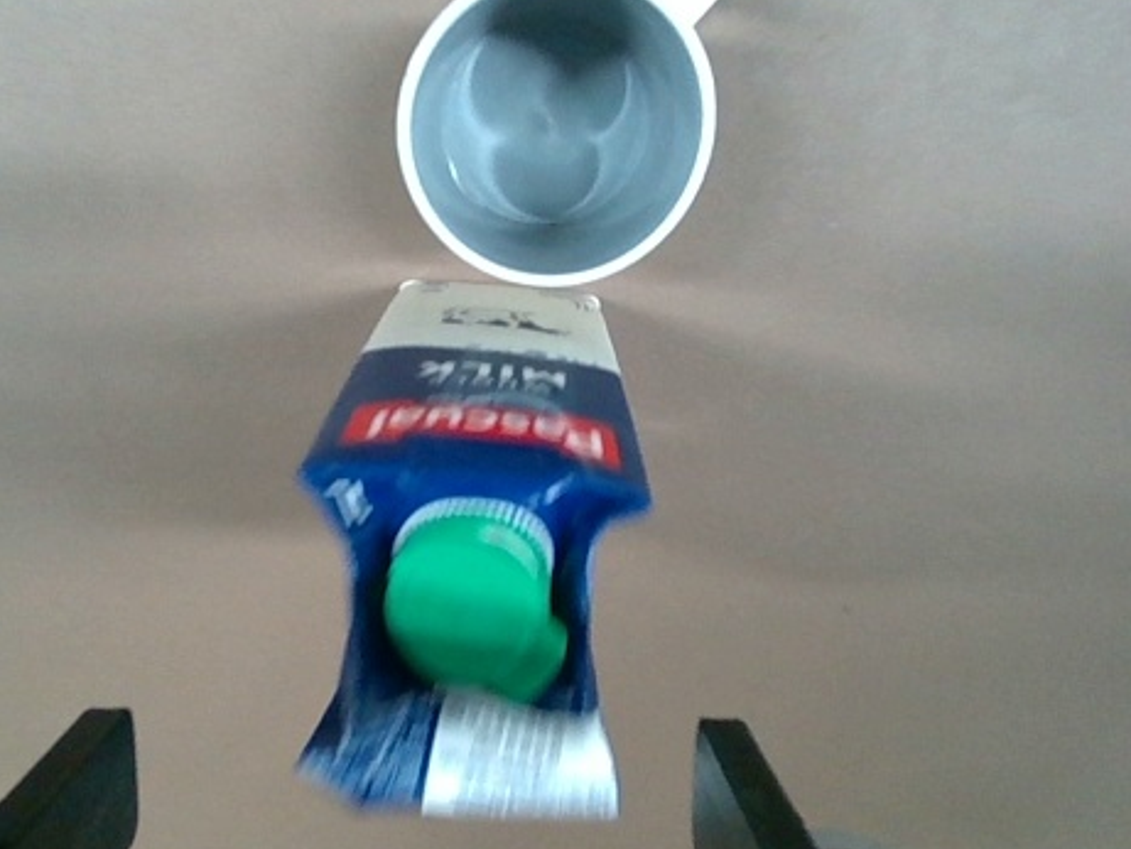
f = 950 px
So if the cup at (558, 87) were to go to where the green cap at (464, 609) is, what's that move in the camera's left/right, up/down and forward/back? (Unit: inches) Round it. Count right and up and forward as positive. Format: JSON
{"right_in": -1, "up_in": -6, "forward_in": -6}
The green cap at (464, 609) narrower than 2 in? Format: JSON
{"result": true}
